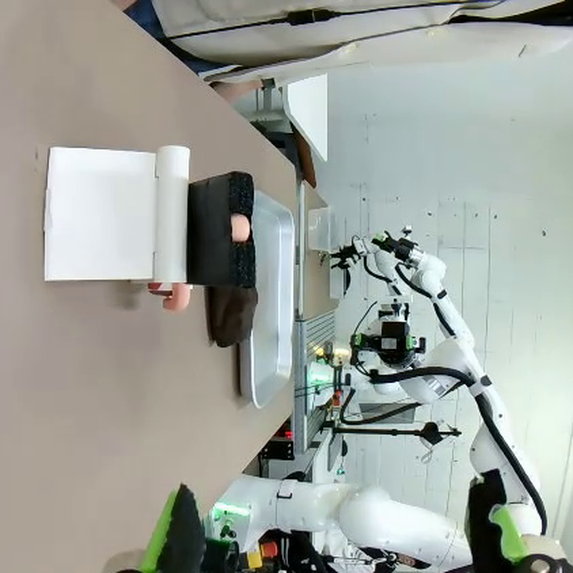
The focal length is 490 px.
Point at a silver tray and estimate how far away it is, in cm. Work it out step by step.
Pixel: (268, 352)
Opposite edges: (264, 405), (272, 200)
Size in the image = √((272 − 264)² + (405 − 200)²) = 205 px
Physical size ≈ 37.5 cm
Depth = focal length × physical size / size in the image = 490 × 37.5 / 205 = 89.6 cm
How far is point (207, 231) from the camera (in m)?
0.360
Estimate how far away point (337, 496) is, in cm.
105.2
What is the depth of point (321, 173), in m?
3.948
